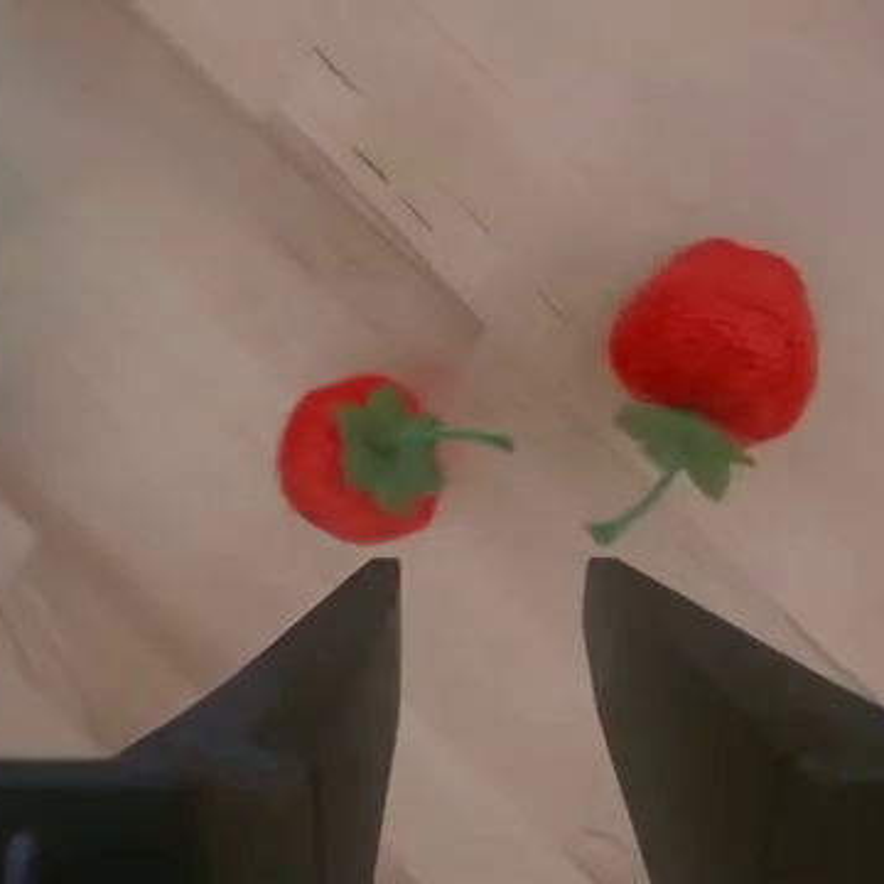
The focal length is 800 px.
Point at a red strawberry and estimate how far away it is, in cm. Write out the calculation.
Position in the image: (362, 470)
Edges: (346, 538), (417, 401)
Size in pixels = √((417 − 346)² + (538 − 401)²) = 154 px
True size ≈ 3.4 cm
Distance from the camera = focal length × true size ÷ size in pixels = 800 × 3.4 ÷ 154 = 17.7 cm
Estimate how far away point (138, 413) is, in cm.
22.0
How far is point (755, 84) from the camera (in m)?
0.163
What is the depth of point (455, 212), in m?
0.185
